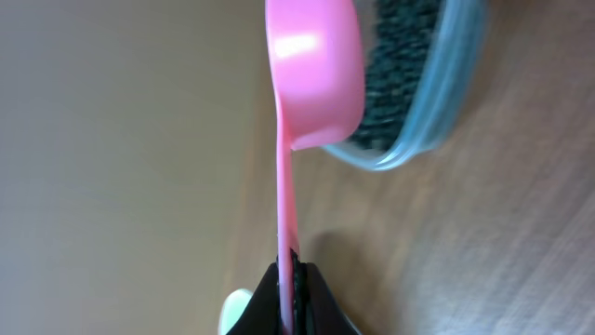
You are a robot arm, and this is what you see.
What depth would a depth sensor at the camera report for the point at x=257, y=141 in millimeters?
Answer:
549 mm
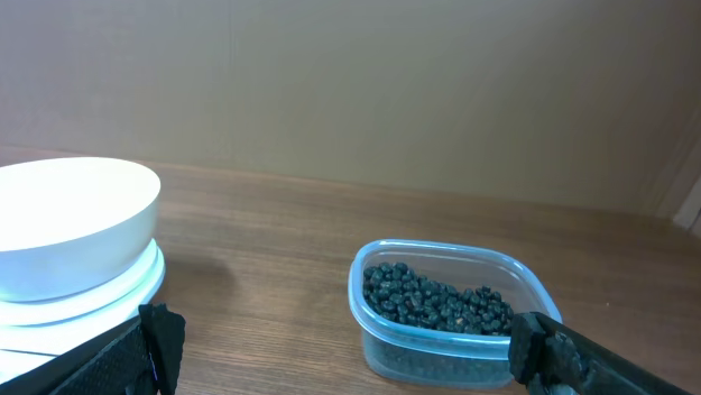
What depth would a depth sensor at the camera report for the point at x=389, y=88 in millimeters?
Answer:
558 mm
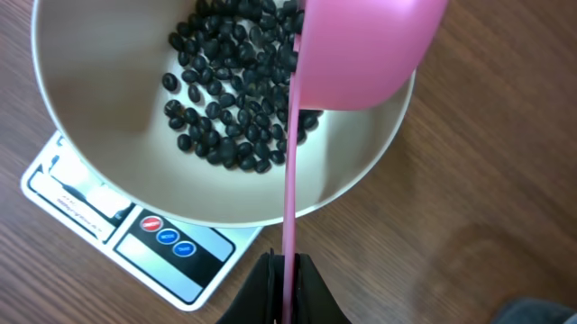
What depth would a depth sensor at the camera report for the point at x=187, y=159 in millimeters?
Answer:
181 mm
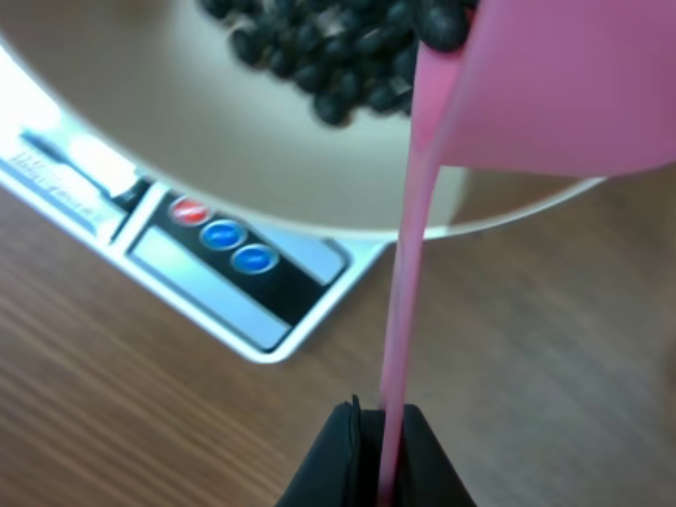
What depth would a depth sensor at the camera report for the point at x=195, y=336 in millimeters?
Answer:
221 mm
